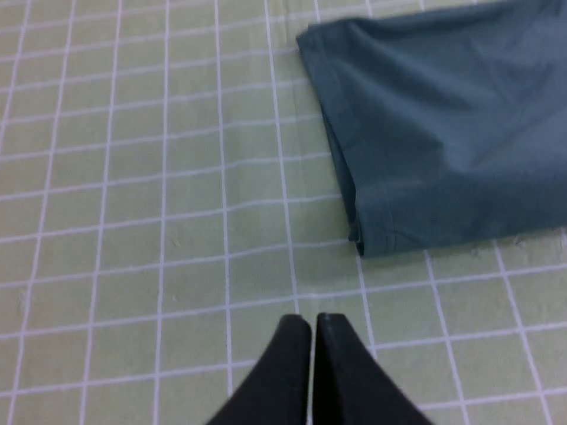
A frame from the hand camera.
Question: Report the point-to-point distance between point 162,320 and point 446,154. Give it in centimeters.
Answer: It's about 22.7 cm.

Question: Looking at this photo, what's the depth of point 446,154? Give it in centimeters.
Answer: 37.1 cm, roughly.

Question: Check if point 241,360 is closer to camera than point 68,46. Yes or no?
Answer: yes

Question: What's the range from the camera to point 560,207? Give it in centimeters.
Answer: Roughly 33.8 cm.

